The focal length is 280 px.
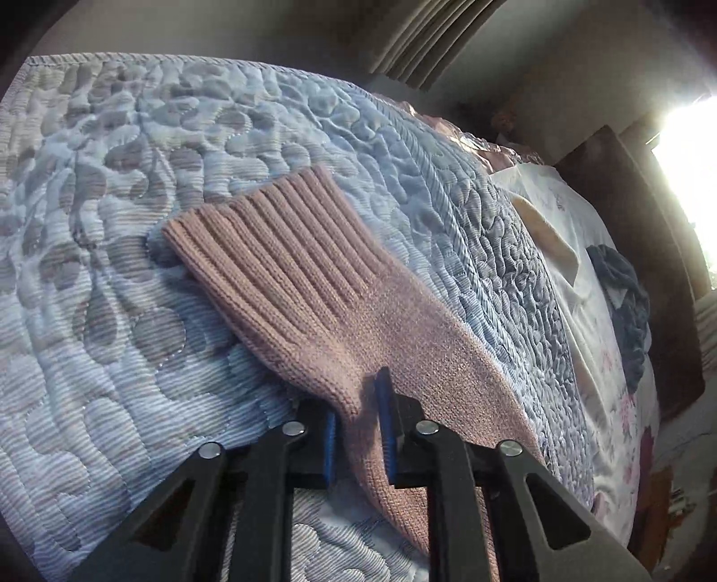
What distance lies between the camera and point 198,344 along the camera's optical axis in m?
0.09

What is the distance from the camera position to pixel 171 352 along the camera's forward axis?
0.263 feet

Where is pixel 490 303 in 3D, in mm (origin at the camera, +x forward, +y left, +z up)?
(207, -108, 1)

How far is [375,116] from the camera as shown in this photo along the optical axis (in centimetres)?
19.1

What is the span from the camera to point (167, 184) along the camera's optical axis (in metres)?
0.09

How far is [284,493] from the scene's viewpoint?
0.05m

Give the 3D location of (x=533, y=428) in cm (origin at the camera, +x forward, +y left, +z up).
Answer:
(18.3, -15.0, -10.6)

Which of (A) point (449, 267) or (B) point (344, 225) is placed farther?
(A) point (449, 267)

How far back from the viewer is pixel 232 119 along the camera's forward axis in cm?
11.8

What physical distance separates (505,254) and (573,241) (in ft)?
1.89

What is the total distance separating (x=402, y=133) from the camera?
0.20 m

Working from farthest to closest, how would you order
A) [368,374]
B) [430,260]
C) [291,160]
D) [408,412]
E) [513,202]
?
[513,202]
[430,260]
[291,160]
[368,374]
[408,412]

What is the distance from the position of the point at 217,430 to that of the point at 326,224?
0.337 ft

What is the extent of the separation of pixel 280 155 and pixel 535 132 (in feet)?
5.46

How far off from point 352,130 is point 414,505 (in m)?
0.24

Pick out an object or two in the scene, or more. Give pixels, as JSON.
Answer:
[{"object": "quilt", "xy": [112, 358]}]

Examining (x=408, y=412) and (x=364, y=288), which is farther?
(x=364, y=288)

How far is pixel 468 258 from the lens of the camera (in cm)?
20.6
